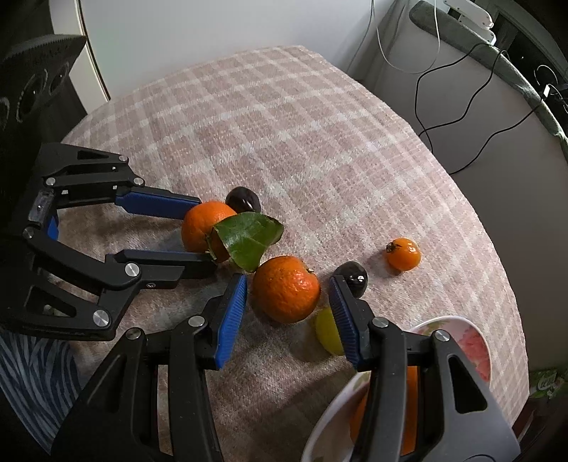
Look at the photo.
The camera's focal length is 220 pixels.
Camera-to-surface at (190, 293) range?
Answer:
Approximately 12.8 cm.
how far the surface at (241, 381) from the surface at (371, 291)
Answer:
Looks like 11.0 cm.
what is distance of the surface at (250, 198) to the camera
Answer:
It's roughly 14.3 cm from the lens.
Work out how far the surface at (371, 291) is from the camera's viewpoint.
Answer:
About 14.8 cm from the camera.
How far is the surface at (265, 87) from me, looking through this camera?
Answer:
Somewhere near 22.5 cm.
